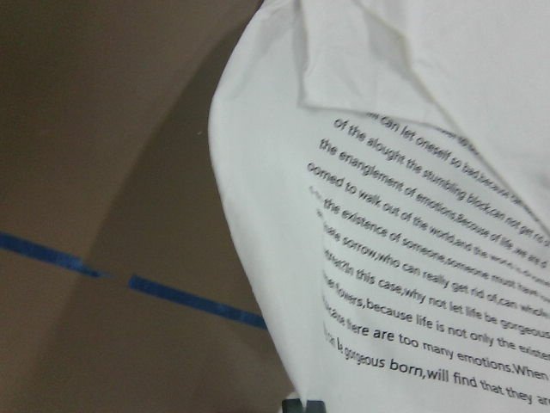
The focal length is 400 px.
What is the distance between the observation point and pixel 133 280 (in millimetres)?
303

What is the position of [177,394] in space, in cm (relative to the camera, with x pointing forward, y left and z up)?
(32.3, 7.9, -15.0)

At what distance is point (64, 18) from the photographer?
269 millimetres

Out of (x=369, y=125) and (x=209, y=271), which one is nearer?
(x=369, y=125)

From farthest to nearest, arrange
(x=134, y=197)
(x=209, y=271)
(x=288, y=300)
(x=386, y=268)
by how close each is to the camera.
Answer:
(x=209, y=271), (x=134, y=197), (x=386, y=268), (x=288, y=300)

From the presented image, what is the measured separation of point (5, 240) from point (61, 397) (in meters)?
0.123

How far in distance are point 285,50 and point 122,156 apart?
0.139m

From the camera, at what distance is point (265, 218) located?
0.217 m

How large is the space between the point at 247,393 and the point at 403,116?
26.0cm

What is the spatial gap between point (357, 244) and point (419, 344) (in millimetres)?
75

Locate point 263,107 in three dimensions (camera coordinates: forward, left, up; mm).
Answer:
(265, 8, 67)

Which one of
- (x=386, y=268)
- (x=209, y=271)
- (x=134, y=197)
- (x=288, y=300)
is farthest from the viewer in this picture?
(x=209, y=271)

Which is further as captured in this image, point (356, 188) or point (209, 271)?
point (209, 271)

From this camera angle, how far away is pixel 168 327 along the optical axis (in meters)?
0.315

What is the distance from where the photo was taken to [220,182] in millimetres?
217

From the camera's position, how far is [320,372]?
0.199 metres

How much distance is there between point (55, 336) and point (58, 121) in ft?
0.503

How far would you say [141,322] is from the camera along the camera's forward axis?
1.010 feet

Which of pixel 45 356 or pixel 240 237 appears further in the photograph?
pixel 45 356

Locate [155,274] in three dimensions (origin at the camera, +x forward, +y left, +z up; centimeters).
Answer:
(30.8, 9.3, -5.0)

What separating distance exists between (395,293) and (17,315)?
261 millimetres

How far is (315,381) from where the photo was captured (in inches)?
7.45

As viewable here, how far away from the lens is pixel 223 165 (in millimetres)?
219
